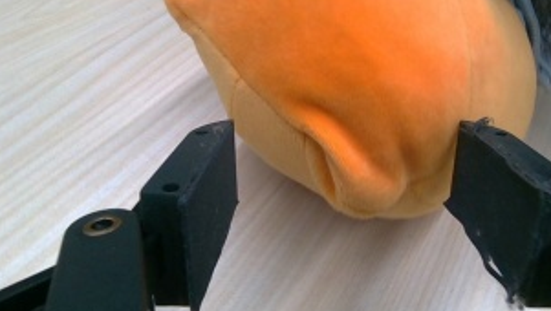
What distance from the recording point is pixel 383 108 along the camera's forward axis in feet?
0.34

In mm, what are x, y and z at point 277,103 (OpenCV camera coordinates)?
(1, -15, 115)

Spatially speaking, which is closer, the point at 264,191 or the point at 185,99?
the point at 264,191

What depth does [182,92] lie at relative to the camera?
22.5 cm

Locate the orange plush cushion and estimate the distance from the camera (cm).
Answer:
(356,55), 10.4 cm

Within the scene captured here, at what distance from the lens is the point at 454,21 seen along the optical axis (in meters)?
0.10

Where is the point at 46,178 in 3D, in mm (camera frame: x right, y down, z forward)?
(-102, 10, 189)

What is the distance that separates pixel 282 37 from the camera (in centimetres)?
11.2

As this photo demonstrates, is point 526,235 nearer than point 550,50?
Yes

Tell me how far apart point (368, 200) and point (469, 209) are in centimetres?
2.8

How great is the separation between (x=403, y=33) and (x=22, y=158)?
180mm

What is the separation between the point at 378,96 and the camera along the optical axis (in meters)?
0.10

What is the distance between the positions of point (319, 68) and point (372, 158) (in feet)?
0.10

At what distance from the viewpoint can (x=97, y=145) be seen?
0.657 feet

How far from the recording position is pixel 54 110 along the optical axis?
0.21 meters

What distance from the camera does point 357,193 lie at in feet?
0.36

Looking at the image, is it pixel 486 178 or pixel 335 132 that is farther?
pixel 335 132

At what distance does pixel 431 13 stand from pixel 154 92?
163 millimetres
